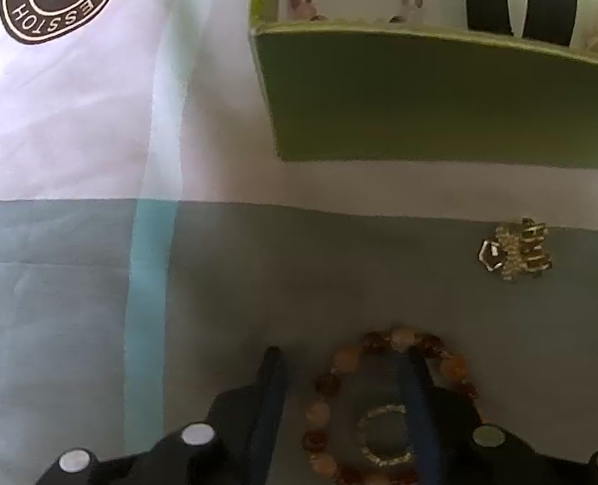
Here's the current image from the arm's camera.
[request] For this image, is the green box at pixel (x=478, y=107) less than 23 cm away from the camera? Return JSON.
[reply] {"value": true}
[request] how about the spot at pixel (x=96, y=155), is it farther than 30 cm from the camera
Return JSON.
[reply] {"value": false}
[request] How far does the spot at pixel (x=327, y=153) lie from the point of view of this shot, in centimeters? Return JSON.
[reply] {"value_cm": 13.0}
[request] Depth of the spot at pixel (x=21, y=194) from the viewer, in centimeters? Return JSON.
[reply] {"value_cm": 14.0}
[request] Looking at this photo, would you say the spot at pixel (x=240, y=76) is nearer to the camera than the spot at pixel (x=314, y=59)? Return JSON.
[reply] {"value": false}
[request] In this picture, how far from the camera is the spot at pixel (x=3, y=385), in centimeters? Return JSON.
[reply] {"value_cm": 13.0}
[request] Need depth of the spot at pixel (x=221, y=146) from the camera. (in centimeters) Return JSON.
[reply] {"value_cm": 13.9}
